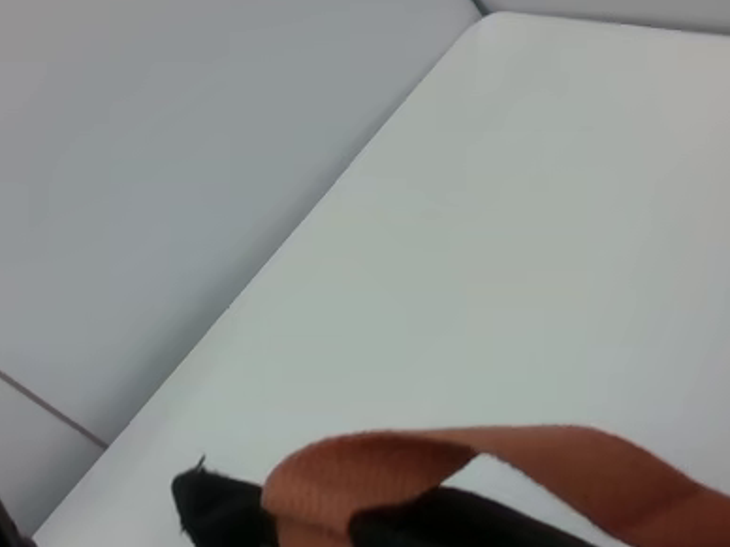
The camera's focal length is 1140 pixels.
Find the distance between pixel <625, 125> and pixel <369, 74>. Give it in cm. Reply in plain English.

Straight line: 24.1 cm.

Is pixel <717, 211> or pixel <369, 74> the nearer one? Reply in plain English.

That's pixel <717, 211>.

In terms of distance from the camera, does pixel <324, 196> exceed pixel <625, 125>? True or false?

True.

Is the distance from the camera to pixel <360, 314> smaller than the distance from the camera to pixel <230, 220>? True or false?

True.

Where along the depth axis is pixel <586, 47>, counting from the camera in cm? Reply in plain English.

Somewhere near 69.9 cm.

